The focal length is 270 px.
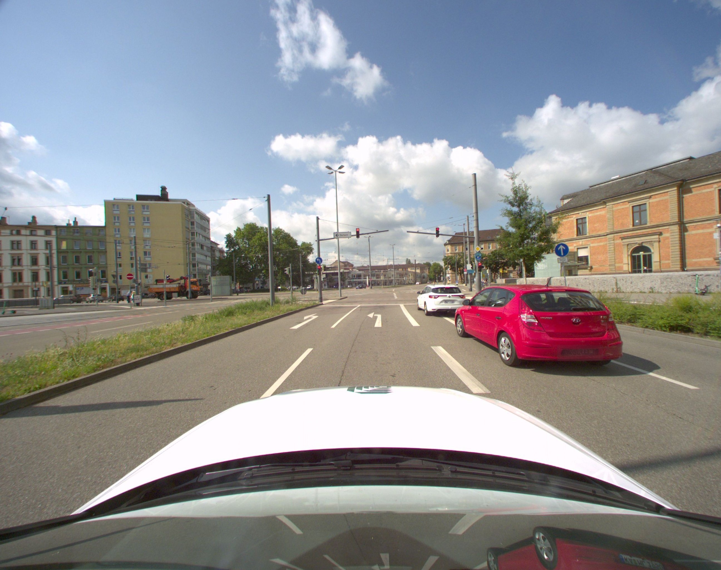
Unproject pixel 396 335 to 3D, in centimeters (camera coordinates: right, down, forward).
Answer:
(89, 149, 784)

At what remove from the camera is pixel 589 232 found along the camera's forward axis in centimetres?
3671

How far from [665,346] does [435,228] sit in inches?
715

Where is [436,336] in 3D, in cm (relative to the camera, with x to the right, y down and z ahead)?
(199, 147, 761)

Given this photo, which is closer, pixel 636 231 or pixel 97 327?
pixel 97 327

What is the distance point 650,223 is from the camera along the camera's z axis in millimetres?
30761

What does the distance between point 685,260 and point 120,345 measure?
46.2 m

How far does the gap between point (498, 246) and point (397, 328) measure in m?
11.4

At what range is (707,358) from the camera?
16.8 feet

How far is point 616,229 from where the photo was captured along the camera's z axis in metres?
33.5

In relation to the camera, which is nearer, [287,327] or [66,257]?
[287,327]

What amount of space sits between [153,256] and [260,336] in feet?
242

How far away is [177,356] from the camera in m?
5.82

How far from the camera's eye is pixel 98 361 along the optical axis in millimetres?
4948

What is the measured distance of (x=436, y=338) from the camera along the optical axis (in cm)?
738

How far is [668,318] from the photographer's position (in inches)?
283

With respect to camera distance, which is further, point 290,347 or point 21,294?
point 21,294

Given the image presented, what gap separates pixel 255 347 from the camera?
21.6 ft

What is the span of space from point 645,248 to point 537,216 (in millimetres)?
34584

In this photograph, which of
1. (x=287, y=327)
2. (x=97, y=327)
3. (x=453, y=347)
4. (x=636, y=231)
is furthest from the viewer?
(x=636, y=231)

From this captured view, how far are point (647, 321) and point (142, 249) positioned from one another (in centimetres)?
8270

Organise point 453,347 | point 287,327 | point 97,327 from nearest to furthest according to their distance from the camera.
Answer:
point 453,347 < point 287,327 < point 97,327

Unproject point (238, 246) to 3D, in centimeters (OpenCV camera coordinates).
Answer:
(-3741, -1084, 7962)
